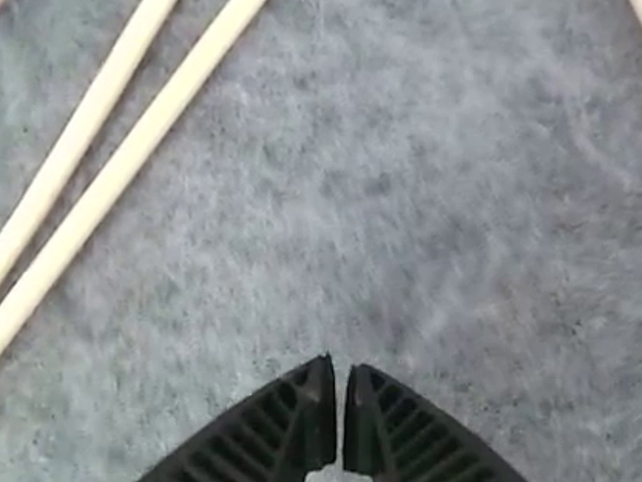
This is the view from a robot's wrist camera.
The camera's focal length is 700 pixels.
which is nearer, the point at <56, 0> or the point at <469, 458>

the point at <469, 458>

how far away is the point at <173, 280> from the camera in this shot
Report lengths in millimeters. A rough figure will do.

155 mm

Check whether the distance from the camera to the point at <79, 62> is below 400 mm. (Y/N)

Y

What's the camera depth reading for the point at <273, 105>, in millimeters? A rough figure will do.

156 mm

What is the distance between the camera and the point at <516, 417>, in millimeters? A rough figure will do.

152 mm

